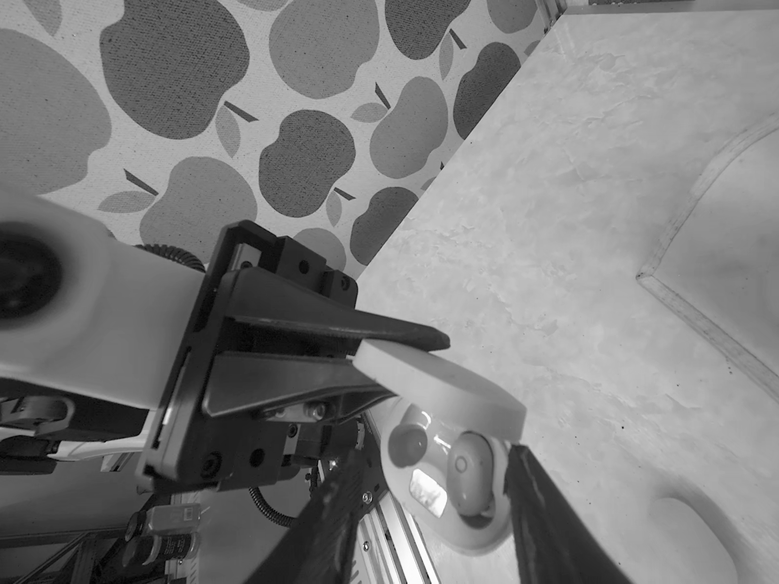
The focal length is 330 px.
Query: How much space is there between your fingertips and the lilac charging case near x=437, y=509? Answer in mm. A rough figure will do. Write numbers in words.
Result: Eighteen millimetres.
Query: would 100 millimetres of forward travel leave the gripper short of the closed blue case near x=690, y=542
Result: No.
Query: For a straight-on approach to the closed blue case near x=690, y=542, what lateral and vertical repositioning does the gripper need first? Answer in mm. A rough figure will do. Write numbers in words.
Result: Right by one hundred ninety millimetres, down by one hundred eighty-one millimetres.
